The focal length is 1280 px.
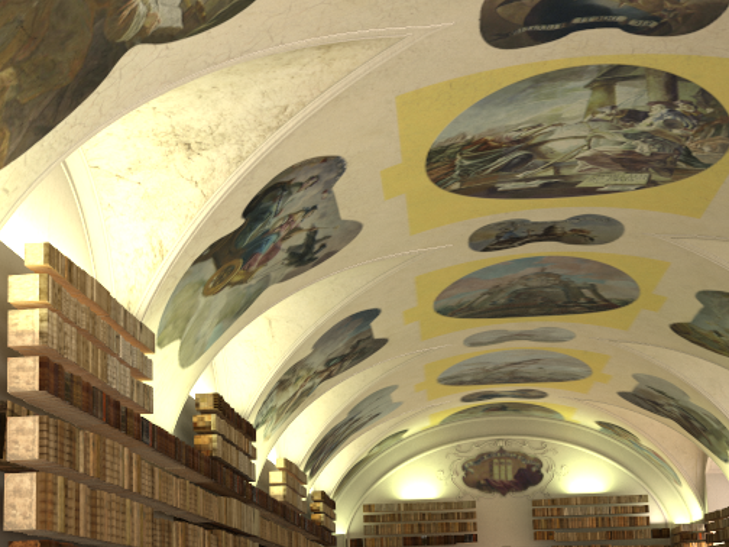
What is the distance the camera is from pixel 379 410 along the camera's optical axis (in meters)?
32.6

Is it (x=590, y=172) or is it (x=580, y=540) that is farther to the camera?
(x=580, y=540)

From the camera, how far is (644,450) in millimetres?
38314

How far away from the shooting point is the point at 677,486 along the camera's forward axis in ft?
126

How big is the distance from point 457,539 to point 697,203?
21.3 metres

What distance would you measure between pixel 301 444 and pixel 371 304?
8.29 meters

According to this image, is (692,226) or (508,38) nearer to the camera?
(508,38)

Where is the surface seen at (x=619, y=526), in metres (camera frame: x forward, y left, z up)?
(37.67, -7.52, -7.44)

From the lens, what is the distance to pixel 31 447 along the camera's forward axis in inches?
401

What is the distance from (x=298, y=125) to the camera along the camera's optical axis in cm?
1379

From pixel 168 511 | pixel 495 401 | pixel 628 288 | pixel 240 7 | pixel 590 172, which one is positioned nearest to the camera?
pixel 240 7

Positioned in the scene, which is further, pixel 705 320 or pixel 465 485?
pixel 465 485

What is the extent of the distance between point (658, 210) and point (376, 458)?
21.6 meters

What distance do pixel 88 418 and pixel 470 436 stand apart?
28456mm

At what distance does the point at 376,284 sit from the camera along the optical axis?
21.3 metres

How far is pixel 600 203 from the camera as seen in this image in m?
19.1

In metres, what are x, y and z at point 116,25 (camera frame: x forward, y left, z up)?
(10.00, 1.91, 1.90)

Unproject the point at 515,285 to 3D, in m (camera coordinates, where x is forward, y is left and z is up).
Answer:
(23.85, -2.77, -0.24)

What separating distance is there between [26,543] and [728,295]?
49.8 feet

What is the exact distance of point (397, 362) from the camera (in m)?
28.4

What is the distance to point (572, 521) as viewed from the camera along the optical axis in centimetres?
3778

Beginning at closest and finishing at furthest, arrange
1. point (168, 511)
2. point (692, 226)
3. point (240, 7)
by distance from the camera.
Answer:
point (240, 7) < point (168, 511) < point (692, 226)

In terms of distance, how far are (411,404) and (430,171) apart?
1785cm
